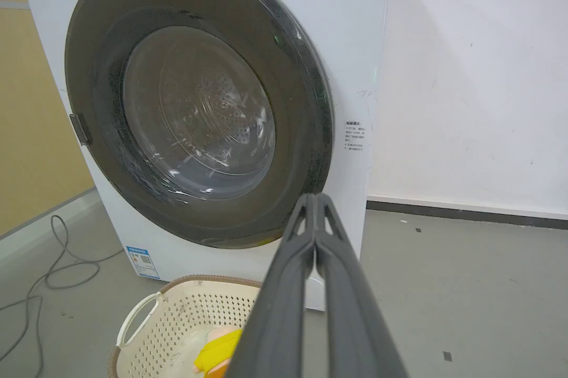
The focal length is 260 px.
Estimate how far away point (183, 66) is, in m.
0.448
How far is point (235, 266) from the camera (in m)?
0.605
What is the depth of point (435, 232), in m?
0.920
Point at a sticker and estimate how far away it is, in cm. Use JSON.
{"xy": [354, 130], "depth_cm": 39.7}
